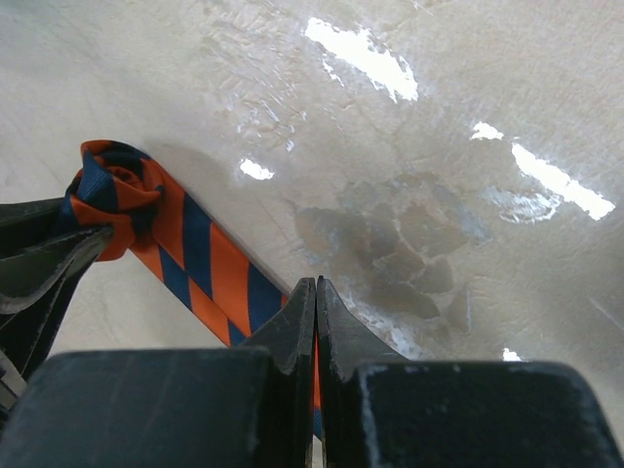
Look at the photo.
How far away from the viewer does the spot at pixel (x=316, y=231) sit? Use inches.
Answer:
7.6 in.
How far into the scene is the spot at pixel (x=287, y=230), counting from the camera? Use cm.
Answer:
19.9 cm.
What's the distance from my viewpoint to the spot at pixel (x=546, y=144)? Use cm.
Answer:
15.1 cm.
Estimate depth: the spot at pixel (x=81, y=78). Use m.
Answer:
0.230 m.
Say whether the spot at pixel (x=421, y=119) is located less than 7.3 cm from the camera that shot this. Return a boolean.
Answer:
False
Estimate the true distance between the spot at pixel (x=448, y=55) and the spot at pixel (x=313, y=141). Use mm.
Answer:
69 mm.
